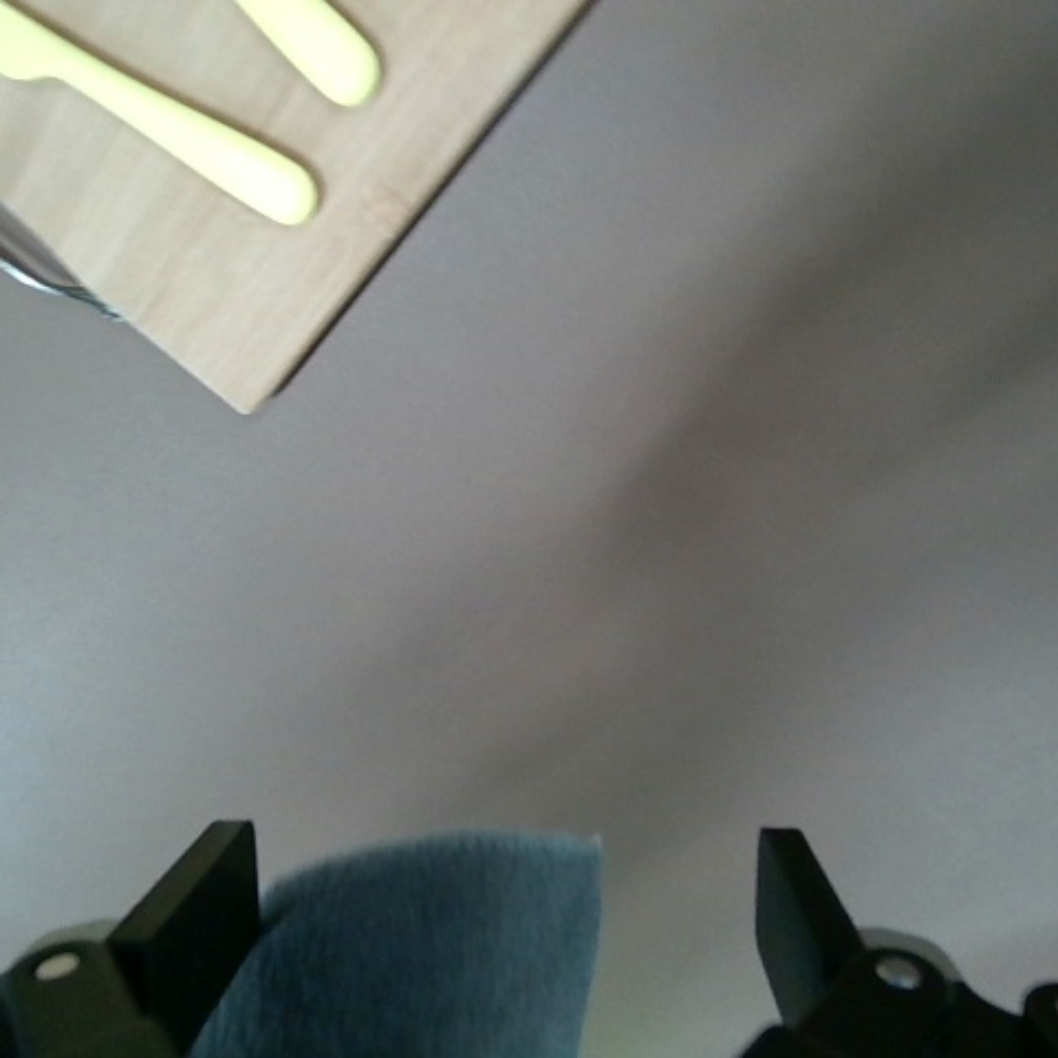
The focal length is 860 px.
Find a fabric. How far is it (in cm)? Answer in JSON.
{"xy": [448, 946], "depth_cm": 15.2}
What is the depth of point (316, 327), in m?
0.330
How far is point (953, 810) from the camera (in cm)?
42.5
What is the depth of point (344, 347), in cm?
34.5
